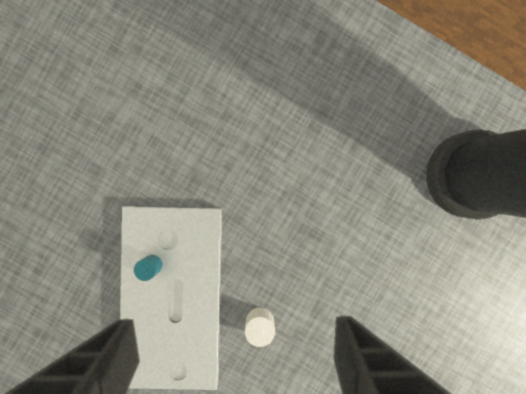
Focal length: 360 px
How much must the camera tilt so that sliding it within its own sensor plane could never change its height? 1°
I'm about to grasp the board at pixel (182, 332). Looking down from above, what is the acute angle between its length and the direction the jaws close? 88°
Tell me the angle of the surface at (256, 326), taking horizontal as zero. 0°
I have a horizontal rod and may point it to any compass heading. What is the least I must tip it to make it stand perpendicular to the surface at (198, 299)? 90°
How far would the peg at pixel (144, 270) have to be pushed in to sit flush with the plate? 2.4 cm
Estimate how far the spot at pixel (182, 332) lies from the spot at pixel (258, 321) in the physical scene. 8.0 cm
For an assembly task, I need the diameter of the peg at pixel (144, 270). 2.1 cm
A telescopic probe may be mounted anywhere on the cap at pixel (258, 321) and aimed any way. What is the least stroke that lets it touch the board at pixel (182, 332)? 2.8 cm
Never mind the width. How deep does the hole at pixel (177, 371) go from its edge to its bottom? 0.3 cm
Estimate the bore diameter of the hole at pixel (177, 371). 1.9 cm
